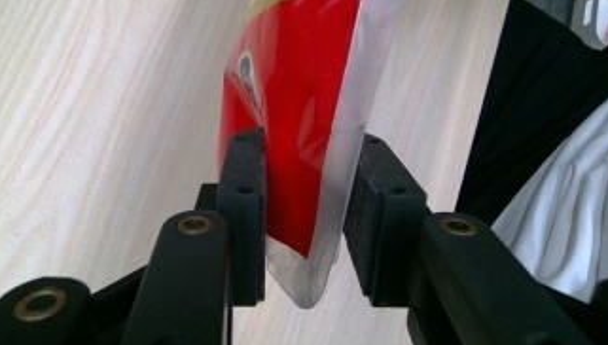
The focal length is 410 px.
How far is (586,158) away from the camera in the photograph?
0.338 m

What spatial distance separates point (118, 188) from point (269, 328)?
12.6 cm

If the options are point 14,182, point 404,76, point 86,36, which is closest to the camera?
point 14,182

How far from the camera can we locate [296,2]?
0.081 metres

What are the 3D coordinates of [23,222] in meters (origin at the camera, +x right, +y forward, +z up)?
(-0.166, 0.232, -0.030)

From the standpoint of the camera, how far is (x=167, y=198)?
250 millimetres

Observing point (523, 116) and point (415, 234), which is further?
point (523, 116)

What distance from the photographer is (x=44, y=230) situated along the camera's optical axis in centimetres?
23.3

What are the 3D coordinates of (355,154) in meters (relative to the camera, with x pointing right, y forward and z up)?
(0.011, 0.089, 0.004)

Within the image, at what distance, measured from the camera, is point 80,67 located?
252mm

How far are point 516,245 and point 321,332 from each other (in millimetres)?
168

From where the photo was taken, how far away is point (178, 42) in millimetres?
267

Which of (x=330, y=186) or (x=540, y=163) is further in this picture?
(x=540, y=163)

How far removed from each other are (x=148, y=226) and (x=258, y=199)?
0.186m

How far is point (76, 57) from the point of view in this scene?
253 millimetres

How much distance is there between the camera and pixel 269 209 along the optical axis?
96 millimetres

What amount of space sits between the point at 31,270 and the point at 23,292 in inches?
8.26

